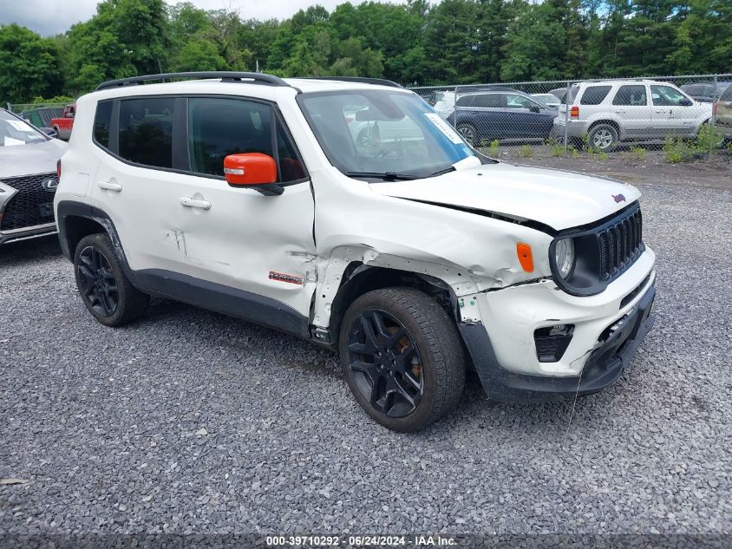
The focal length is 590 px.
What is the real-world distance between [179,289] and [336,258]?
4.82 ft

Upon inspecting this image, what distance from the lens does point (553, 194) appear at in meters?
3.04

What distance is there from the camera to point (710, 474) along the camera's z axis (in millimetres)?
2773

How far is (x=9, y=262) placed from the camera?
280 inches

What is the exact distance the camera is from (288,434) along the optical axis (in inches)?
129

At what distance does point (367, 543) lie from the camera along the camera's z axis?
2.50m

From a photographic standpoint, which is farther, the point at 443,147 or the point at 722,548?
the point at 443,147

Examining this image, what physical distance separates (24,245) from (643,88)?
1297 cm

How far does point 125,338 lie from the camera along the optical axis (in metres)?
4.64

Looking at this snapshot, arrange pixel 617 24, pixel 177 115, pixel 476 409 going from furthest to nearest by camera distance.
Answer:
pixel 617 24 → pixel 177 115 → pixel 476 409

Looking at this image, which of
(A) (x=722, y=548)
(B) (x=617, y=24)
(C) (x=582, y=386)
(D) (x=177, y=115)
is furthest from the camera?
(B) (x=617, y=24)

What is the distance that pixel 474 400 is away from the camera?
3.53 metres

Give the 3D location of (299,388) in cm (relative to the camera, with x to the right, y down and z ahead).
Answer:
(-42, 73, 375)

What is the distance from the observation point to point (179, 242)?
404 cm

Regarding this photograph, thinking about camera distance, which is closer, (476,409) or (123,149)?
(476,409)

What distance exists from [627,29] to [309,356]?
5295cm

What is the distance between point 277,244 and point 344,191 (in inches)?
22.8

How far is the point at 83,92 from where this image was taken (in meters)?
51.4

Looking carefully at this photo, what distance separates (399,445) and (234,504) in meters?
0.89

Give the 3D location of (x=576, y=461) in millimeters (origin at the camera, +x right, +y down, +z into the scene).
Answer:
(1046, 931, 2942)

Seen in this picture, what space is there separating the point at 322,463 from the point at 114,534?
0.99 metres

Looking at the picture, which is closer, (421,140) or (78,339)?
(421,140)

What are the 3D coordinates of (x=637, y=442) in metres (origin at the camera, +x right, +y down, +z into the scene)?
(1.40, 0.87, 3.05)
